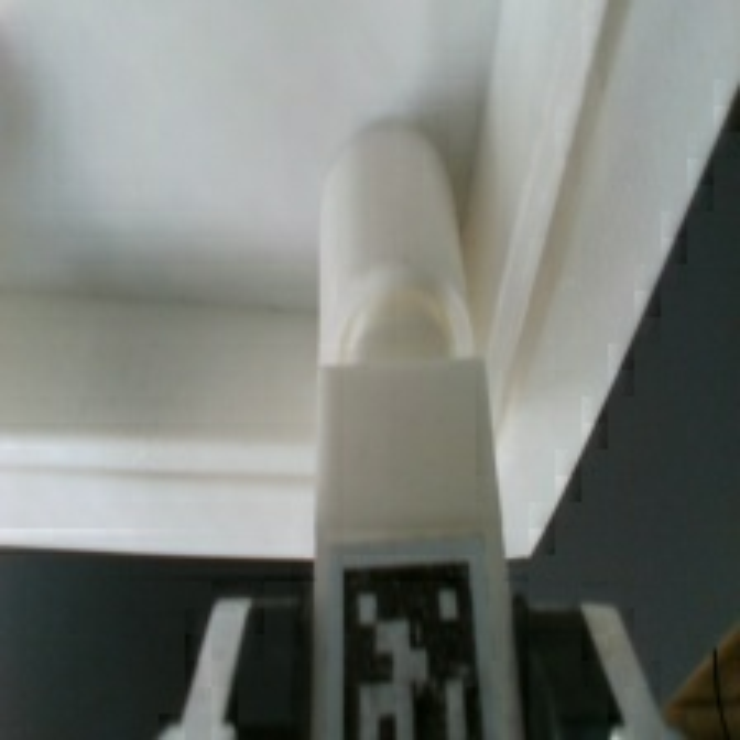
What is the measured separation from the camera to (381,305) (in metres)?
0.102

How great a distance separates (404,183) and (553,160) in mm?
34

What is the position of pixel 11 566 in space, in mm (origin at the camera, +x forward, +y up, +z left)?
(197, -43, 138)

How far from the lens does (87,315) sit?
5.27 inches

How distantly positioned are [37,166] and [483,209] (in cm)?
10.1

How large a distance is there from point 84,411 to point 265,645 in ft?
0.240

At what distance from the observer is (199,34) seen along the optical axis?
0.107 metres

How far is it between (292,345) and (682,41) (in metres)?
0.095

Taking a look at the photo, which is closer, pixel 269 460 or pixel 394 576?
pixel 394 576

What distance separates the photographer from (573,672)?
72 millimetres

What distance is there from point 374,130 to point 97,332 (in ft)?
0.249

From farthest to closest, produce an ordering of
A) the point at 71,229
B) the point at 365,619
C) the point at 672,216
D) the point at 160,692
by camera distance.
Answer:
the point at 160,692, the point at 71,229, the point at 672,216, the point at 365,619

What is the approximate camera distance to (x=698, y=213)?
137mm

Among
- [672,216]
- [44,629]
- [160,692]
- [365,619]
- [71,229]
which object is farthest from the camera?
[160,692]

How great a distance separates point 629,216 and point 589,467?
0.330 ft

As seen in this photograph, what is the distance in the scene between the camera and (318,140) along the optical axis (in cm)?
11.9

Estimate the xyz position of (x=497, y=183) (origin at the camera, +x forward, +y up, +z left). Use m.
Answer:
(0.114, 0.022, -0.027)

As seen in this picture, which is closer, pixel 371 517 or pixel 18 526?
pixel 371 517

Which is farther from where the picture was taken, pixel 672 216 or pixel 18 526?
pixel 18 526

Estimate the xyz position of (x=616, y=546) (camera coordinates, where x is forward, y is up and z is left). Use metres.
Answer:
(0.212, -0.042, -0.097)

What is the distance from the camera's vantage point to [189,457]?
12.6 cm

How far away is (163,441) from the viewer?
0.407ft

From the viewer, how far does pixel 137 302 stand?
137mm
